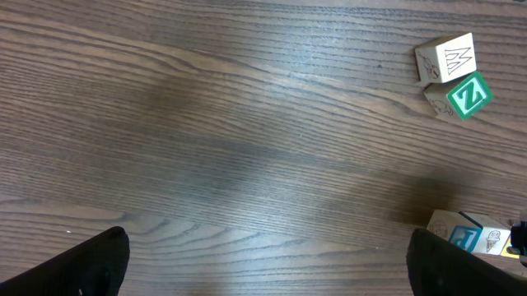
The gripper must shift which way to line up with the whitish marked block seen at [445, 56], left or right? right
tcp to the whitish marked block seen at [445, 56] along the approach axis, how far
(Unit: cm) 14.6
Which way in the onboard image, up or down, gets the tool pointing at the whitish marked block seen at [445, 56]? up
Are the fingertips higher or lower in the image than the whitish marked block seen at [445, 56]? lower
